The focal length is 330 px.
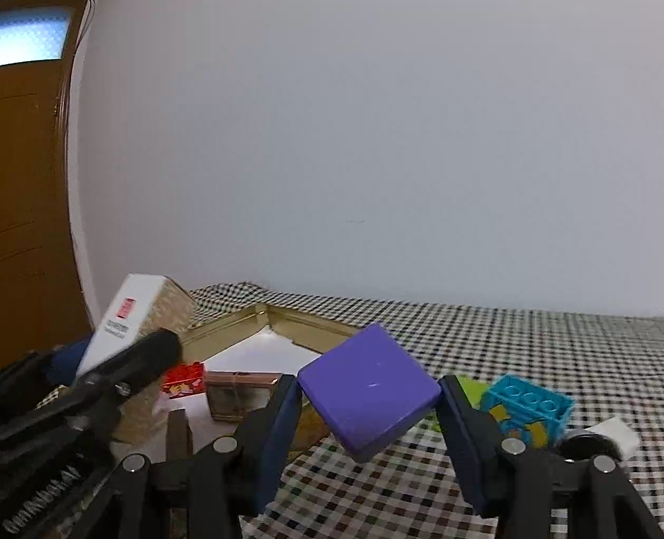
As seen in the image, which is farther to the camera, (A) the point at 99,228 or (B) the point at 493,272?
(A) the point at 99,228

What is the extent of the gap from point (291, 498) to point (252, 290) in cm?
43.3

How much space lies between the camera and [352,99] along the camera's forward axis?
1.300 feet

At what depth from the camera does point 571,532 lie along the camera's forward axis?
0.043 meters

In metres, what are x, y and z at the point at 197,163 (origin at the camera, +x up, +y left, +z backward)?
(0.206, 0.260, -0.561)

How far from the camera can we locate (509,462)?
6.0cm

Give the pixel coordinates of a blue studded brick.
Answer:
(529, 408)

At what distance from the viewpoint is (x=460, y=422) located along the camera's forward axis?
82 mm

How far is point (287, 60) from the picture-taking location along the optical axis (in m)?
0.425

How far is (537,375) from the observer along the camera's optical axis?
231mm

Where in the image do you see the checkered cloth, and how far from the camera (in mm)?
(600,358), 231 mm

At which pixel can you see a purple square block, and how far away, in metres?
(368, 400), 0.101 metres

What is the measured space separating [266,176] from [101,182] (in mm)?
674

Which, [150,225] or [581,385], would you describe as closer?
[581,385]

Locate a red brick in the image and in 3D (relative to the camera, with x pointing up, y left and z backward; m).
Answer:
(185, 380), at (-0.099, 0.139, -0.267)

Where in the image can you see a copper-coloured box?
(239,394)

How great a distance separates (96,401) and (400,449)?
6.95 inches

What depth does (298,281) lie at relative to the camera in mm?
515

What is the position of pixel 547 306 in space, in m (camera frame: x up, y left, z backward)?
(-0.044, -0.282, -0.357)

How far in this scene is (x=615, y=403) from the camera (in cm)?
16.4

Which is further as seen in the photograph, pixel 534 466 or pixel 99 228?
pixel 99 228

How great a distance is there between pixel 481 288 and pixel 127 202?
0.834 meters
